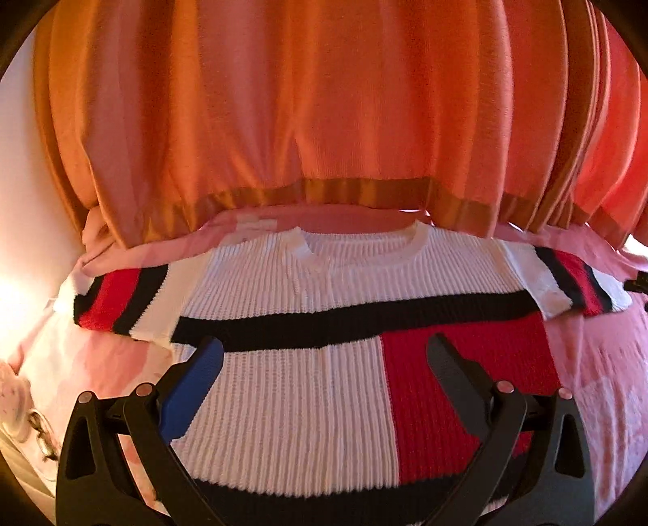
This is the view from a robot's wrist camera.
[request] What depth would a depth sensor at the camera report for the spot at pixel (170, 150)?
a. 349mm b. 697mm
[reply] a
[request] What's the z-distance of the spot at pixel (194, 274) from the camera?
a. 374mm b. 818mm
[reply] a
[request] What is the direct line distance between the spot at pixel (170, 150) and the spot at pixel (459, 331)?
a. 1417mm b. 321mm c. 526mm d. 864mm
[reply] c
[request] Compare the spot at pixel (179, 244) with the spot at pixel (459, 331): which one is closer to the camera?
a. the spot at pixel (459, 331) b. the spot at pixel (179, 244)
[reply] a
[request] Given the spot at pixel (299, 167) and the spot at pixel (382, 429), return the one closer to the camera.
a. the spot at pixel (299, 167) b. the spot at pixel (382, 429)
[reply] b
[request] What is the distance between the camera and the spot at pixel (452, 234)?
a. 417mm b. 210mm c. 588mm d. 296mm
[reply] a
